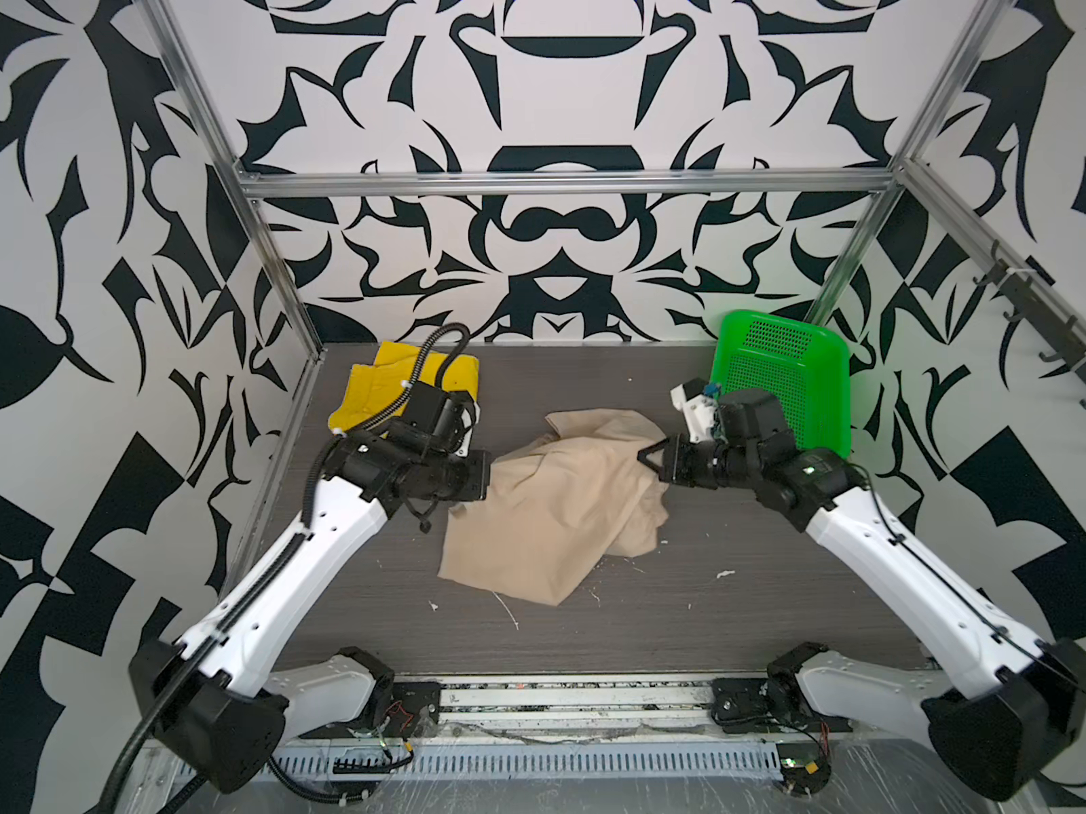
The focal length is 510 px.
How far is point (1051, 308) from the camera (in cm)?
65.5
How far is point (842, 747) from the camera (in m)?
0.723
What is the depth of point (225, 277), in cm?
95.0
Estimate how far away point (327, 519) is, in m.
0.462
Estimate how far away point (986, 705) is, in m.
0.392
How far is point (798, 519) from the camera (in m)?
0.537
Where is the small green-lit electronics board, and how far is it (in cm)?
(806, 770), 71.4 cm
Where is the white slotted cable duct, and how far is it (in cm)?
(601, 756), 72.1 cm
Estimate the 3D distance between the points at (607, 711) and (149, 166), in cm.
105.4
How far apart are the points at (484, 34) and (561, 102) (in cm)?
15.7
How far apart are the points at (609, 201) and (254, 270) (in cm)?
73.9
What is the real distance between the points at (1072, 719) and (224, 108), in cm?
129.7
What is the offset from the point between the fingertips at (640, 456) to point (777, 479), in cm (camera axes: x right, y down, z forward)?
10.1, -0.1, -22.1
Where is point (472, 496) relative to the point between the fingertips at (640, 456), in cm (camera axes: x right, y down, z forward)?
-23.7, 3.9, -11.0
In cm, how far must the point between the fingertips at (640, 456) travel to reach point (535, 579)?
28.1
